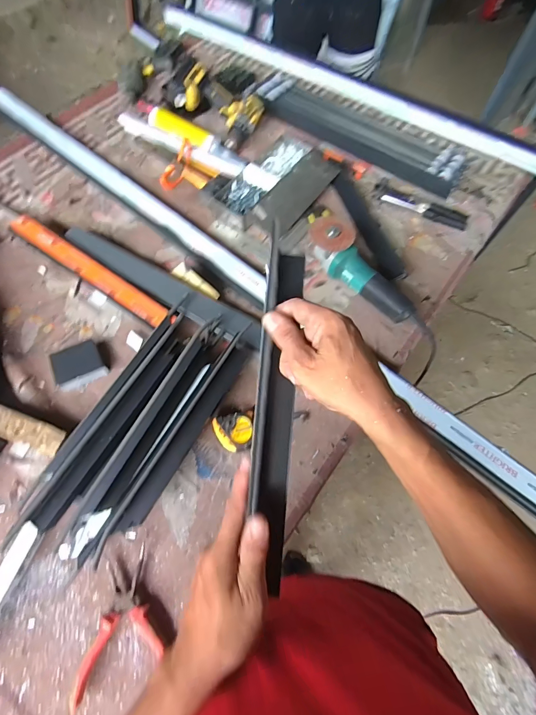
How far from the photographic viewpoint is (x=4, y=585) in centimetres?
53.4

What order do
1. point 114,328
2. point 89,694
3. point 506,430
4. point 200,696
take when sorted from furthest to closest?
point 506,430 > point 114,328 > point 89,694 > point 200,696

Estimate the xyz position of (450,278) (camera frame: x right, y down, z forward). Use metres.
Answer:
(0.415, -0.180, 0.818)

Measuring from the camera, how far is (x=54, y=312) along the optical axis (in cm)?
76.3

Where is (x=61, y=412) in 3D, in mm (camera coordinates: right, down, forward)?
(-385, 103, 669)

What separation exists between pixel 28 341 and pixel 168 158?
0.560 meters

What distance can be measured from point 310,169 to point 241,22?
1.613 metres

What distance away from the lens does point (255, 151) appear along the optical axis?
0.945m

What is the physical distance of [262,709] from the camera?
242mm

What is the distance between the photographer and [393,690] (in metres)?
0.246

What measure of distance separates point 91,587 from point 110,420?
0.822ft

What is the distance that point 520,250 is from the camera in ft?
5.214

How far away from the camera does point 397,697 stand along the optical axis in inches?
9.41

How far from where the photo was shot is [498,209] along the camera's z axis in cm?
89.2

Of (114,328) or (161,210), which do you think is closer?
(114,328)

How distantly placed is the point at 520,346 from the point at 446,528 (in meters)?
1.450

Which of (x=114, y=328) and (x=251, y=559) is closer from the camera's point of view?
(x=251, y=559)

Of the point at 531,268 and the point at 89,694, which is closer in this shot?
the point at 89,694

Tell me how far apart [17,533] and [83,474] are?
117 millimetres

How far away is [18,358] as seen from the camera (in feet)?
2.288

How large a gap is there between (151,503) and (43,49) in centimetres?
270.1

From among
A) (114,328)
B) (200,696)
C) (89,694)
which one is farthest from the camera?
(114,328)

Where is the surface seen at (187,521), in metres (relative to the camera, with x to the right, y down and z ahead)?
(-0.133, 0.272, 0.597)
